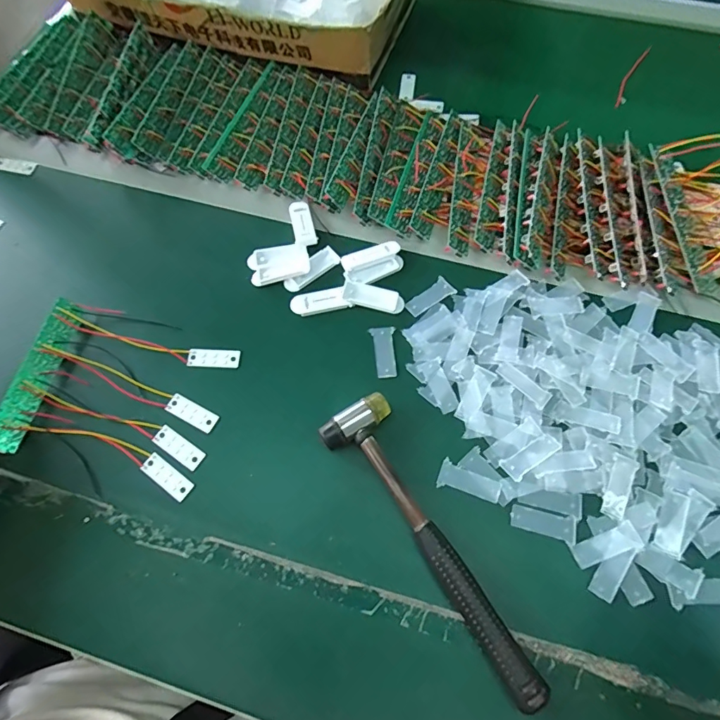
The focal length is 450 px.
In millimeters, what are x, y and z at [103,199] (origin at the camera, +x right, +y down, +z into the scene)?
(-275, -173, 485)

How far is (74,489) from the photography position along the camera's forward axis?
14.30 inches

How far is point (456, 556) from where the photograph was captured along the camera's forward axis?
0.328 metres

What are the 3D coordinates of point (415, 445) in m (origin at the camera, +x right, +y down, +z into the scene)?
(0.046, 0.071, 0.372)

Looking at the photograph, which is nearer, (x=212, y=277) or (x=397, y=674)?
(x=397, y=674)

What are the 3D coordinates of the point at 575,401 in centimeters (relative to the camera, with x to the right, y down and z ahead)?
(18.1, 3.5, 37.9)

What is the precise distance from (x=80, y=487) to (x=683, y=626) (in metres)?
0.466

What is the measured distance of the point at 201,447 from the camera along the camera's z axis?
37.7 cm

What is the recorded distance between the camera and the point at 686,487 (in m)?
0.348

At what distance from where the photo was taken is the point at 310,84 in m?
0.522

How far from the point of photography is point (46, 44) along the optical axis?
54.9 cm

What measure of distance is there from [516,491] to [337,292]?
0.229 metres

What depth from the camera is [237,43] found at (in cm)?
54.1

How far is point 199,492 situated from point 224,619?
0.310 feet

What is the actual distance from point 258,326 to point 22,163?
0.345m

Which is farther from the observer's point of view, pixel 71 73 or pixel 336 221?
pixel 71 73

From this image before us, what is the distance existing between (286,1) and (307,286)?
0.373 metres

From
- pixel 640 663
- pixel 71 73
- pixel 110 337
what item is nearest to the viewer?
pixel 640 663

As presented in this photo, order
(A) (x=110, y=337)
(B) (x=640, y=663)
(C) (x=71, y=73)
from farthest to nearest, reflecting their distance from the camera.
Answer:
(C) (x=71, y=73), (A) (x=110, y=337), (B) (x=640, y=663)

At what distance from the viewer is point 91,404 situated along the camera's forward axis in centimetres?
39.0

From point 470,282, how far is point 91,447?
14.37 inches

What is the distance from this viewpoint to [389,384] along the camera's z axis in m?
0.396
